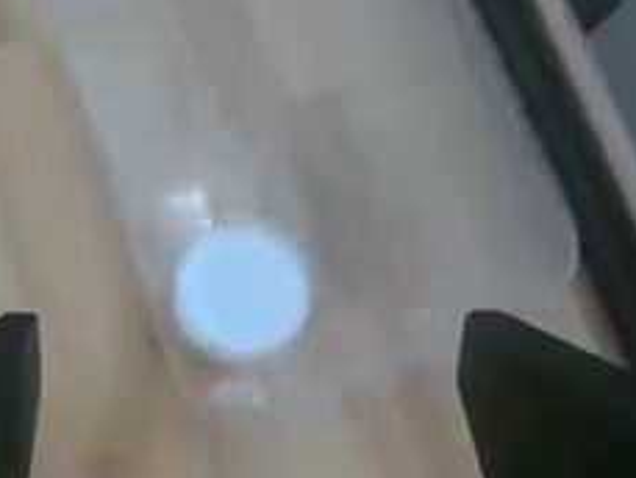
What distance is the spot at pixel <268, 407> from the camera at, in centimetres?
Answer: 36.1cm
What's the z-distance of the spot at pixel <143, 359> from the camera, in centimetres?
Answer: 35.4cm
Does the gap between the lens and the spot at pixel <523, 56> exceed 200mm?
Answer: Yes
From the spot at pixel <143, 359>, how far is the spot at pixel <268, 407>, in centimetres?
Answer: 5.3cm
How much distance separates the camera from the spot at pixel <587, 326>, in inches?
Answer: 15.7in
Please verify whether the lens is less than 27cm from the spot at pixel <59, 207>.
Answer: No
